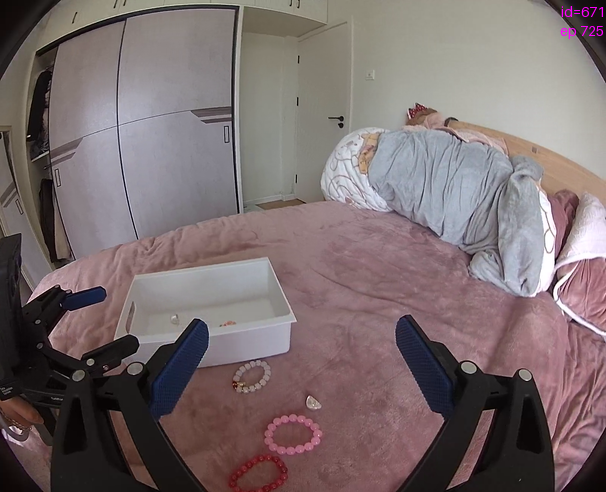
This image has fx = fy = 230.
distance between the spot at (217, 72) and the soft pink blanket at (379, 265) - 180.9 cm
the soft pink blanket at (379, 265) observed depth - 64.9 cm
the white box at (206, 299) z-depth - 45.9 cm
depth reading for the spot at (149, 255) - 59.0 cm
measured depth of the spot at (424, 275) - 60.1 cm
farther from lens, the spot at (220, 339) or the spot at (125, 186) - the spot at (125, 186)
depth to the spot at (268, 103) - 217.9 cm
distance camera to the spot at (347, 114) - 178.0 cm
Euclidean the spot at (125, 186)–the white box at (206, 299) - 154.4 cm
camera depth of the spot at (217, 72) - 131.3 cm
